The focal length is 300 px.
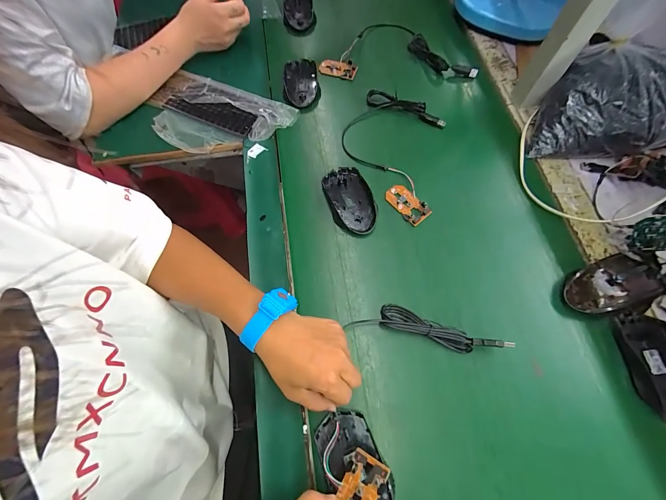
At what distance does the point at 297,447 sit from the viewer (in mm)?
333

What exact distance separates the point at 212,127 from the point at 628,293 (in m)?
0.632

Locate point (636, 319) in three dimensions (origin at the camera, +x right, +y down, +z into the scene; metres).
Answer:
(0.377, 0.086, 0.375)

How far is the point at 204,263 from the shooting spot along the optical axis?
34.7 centimetres

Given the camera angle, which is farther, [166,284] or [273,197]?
[273,197]

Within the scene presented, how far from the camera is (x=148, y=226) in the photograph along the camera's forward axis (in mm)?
338

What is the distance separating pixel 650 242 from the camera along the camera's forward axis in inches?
14.97

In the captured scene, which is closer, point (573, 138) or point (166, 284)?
point (166, 284)

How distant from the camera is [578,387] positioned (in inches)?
14.58

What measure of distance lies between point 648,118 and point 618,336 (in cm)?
31.1

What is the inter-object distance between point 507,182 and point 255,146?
1.310 feet

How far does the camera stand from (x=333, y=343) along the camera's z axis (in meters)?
0.306

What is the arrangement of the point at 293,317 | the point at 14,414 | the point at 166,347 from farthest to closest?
the point at 166,347, the point at 293,317, the point at 14,414

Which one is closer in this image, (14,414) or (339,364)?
(14,414)

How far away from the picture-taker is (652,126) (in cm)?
43.2

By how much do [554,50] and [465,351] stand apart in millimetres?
443

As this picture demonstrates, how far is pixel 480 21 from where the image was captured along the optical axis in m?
0.610

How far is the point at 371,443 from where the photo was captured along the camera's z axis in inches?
13.06

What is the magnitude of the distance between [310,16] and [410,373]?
0.694 meters

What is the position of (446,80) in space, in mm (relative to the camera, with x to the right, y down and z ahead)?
(211, -315, 563)

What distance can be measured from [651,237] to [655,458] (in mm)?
251

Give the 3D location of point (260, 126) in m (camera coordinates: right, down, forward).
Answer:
(-0.120, -0.203, 0.496)

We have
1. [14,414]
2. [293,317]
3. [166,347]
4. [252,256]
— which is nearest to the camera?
[14,414]
